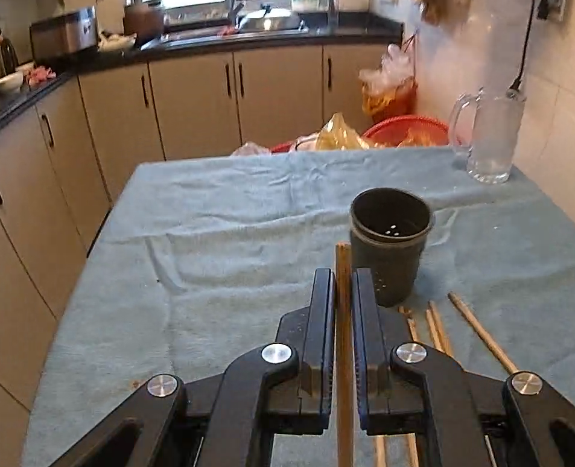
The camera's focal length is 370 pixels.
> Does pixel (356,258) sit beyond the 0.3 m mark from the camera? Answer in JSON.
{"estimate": true}
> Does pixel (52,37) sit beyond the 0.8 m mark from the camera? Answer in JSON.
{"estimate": true}
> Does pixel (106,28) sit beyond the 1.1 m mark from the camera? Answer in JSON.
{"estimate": true}
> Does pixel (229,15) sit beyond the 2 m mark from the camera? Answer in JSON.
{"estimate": false}
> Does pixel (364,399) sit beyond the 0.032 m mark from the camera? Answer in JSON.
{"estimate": true}
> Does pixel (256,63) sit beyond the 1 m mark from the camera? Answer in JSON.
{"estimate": true}
